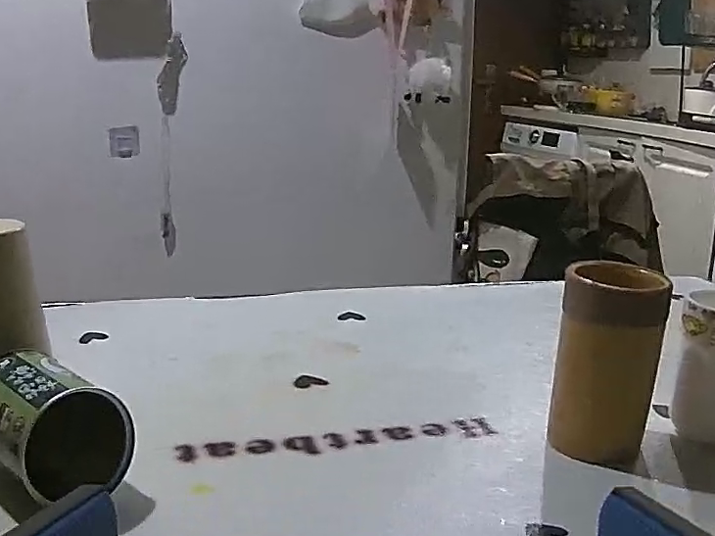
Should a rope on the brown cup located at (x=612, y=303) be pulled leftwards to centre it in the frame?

yes

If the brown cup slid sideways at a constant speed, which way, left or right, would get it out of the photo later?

left

